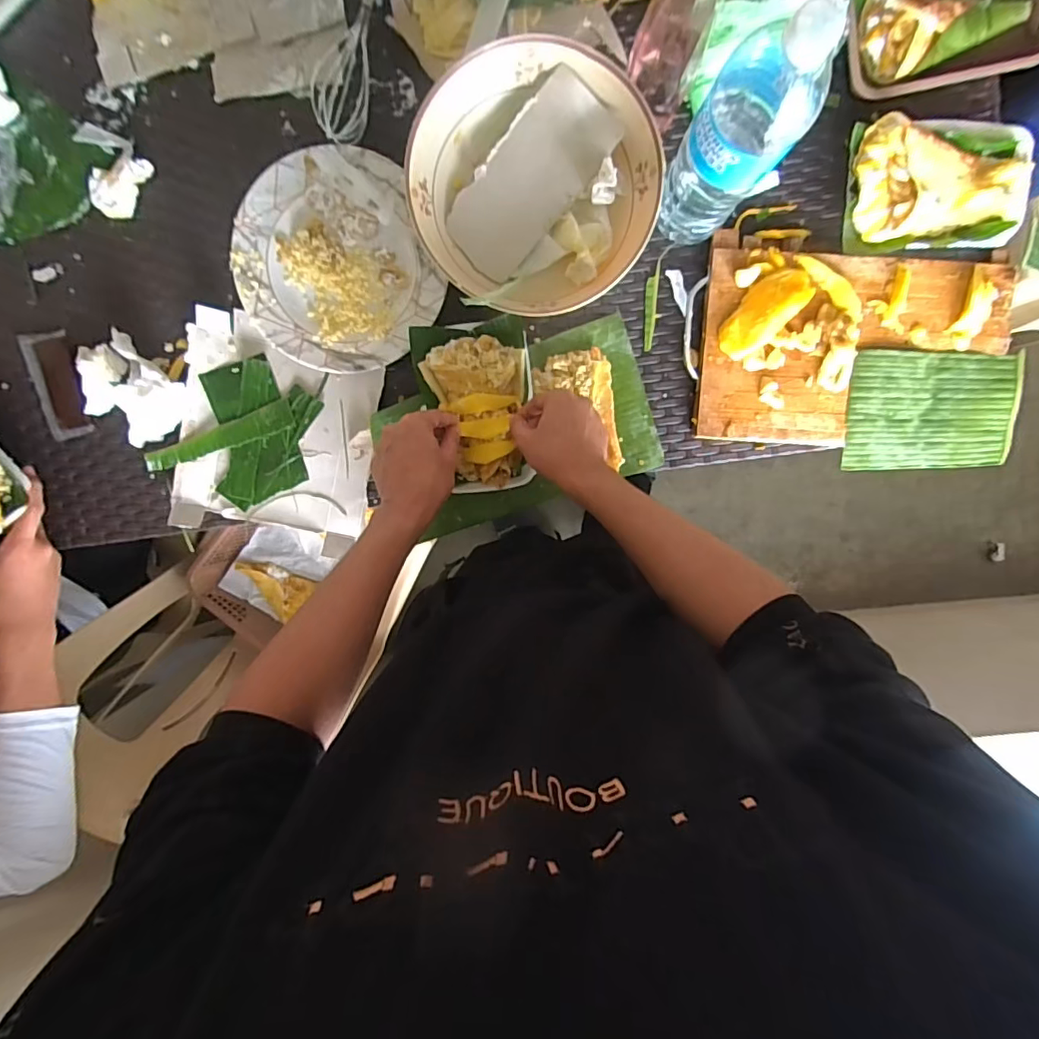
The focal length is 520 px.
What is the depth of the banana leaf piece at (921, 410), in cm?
58.3
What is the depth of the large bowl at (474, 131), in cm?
53.5
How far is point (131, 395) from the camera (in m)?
0.554
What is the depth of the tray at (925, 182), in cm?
54.3
